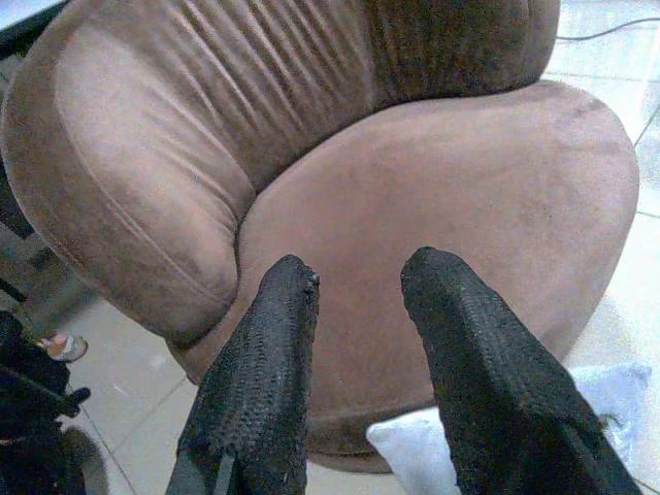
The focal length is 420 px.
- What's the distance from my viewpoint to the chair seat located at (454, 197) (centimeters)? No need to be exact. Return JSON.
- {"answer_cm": 57}
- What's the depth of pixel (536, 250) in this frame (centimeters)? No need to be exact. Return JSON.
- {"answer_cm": 50}
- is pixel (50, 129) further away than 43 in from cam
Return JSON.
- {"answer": false}
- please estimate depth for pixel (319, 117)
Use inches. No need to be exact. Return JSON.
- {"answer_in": 31}
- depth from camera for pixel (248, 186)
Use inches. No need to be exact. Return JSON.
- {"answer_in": 29}
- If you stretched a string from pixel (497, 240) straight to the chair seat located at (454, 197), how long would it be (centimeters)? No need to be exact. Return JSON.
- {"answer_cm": 9}
